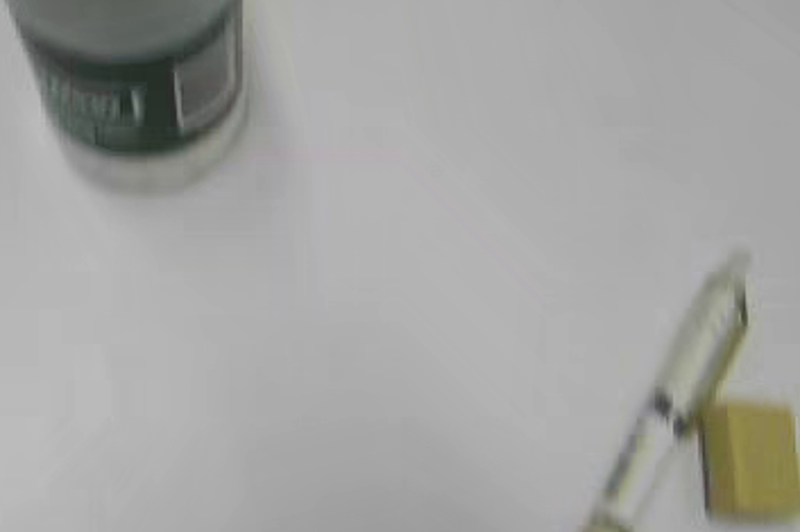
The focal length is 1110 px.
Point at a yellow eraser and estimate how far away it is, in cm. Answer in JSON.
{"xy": [751, 460], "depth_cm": 29.2}
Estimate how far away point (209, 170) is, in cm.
32.8
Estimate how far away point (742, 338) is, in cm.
31.4
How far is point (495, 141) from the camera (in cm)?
33.4
